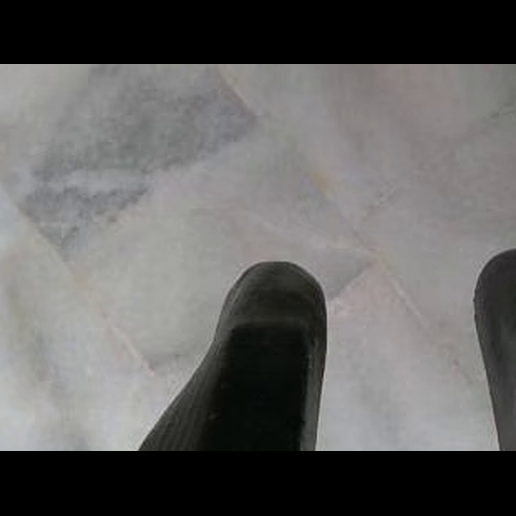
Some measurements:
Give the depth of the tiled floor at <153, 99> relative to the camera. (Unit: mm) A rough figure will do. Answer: 701
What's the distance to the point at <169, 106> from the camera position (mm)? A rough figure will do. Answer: 696
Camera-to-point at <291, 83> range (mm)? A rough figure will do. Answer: 665
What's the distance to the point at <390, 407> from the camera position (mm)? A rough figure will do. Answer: 641
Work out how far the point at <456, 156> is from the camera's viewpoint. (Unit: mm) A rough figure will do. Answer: 625
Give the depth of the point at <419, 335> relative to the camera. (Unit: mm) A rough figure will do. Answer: 635
